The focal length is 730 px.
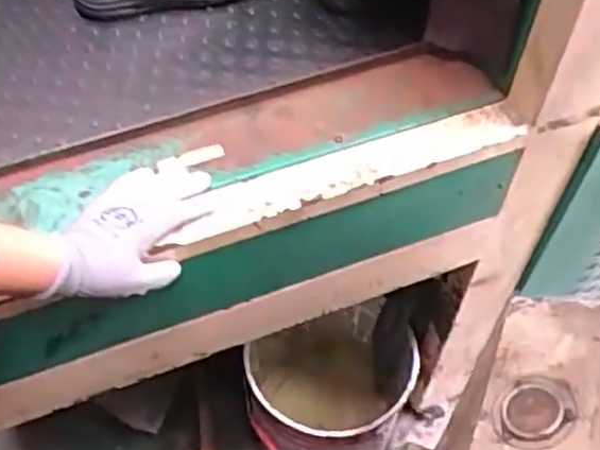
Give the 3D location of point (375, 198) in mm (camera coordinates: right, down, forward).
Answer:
(79, -28, 775)

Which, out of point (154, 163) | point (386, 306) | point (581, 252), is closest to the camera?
point (154, 163)

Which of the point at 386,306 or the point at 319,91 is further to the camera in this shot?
the point at 386,306

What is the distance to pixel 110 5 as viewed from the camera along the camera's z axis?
37.01 inches

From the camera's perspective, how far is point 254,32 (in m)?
0.942

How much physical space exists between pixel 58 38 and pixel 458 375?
914mm

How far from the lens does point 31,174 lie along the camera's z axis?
758 millimetres

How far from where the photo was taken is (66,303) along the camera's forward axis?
728 millimetres

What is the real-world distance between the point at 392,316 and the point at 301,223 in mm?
766

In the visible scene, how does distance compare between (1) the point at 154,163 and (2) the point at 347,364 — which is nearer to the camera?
(1) the point at 154,163

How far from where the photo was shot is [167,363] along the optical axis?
0.899 meters

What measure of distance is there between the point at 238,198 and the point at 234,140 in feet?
0.273

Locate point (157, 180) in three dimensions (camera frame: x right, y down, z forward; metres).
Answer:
(-0.148, -0.046, 0.746)

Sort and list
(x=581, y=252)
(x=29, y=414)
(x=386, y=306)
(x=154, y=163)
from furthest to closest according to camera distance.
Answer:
(x=386, y=306), (x=581, y=252), (x=29, y=414), (x=154, y=163)

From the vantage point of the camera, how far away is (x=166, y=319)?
0.800 metres

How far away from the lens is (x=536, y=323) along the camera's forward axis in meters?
0.914

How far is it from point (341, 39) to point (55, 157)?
38.2 centimetres

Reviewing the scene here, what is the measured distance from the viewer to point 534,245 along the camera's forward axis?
1060 mm

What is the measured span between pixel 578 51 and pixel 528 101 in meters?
0.079

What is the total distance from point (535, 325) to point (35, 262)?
606mm

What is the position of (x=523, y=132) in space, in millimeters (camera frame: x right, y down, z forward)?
(239, -100, 794)

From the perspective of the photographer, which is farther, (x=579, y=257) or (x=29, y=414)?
(x=579, y=257)

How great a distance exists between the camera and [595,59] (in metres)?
0.743
